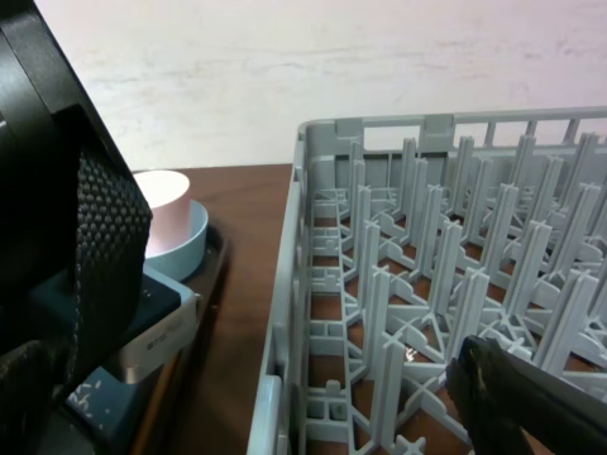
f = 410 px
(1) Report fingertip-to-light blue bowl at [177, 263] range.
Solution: ~279 mm
